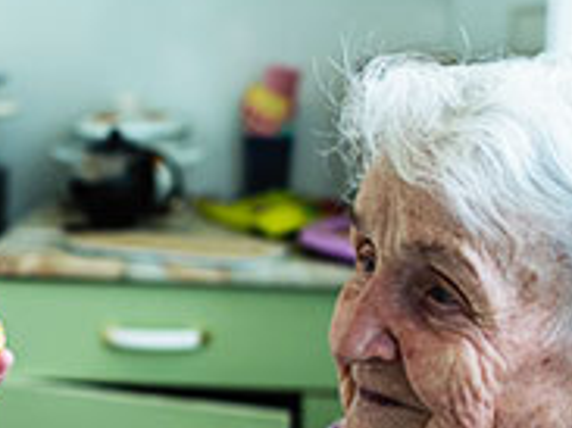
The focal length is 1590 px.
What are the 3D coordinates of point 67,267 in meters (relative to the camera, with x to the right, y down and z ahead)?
(-0.32, 0.08, 2.34)

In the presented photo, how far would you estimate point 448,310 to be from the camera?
44.0 inches

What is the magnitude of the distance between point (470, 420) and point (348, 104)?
277 millimetres

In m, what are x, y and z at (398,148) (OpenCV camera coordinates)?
(0.08, -0.05, 1.14)

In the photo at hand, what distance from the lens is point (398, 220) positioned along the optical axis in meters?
1.13

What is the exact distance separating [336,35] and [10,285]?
0.91m

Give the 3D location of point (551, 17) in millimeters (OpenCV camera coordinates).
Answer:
(320, -240, 2011)

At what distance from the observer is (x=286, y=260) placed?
2418 millimetres

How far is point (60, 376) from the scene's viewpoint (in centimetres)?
238

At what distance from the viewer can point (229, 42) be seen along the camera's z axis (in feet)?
9.80

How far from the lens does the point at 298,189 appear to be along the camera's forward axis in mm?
3014

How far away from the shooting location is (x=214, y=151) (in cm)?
302

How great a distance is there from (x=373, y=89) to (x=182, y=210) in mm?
1687

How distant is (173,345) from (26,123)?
0.83 meters

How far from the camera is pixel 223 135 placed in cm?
302

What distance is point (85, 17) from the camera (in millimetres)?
2994
